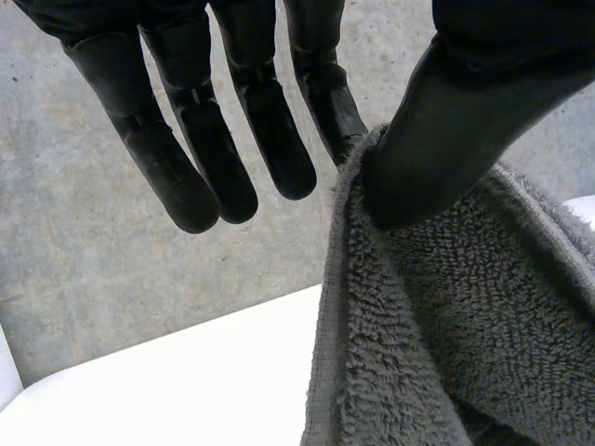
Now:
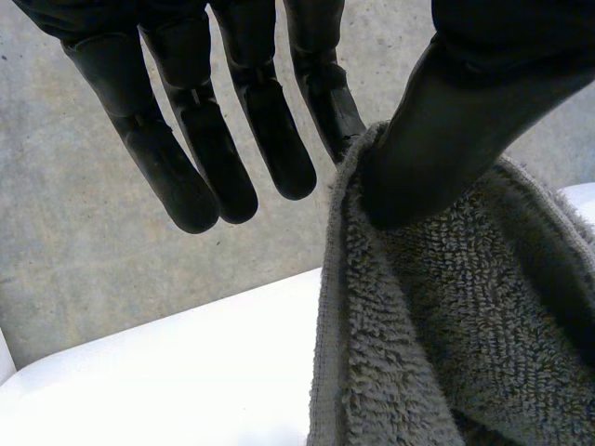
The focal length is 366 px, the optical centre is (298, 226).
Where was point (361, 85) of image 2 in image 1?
[365, 101]
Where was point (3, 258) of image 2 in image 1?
[11, 276]
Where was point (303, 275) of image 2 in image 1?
[308, 289]
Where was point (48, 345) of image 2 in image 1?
[55, 362]
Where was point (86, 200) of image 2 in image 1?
[94, 217]
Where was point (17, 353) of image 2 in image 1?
[24, 370]
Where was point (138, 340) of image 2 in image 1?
[145, 358]
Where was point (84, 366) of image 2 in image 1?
[91, 385]
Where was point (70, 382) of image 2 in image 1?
[77, 402]
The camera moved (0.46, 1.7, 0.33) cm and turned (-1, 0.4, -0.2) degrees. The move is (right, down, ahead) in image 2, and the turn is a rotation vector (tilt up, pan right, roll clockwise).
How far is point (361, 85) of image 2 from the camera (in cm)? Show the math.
Same point in image 1: (365, 101)
Lens distortion: small
With the camera's turn undone = (365, 101) rotated by (1, -0.4, 0.2) degrees = (363, 94)
Disparity in y = 94 - 85 = 9 px, too small to triangulate
Estimated depth ~ 72.0 cm
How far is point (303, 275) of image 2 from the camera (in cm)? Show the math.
Same point in image 1: (308, 289)
Lens distortion: small
With the camera's turn undone = (308, 289) rotated by (1, -0.4, 0.2) degrees = (305, 282)
Disparity in y = 282 - 275 = 7 px, too small to triangulate
Estimated depth ~ 68.5 cm
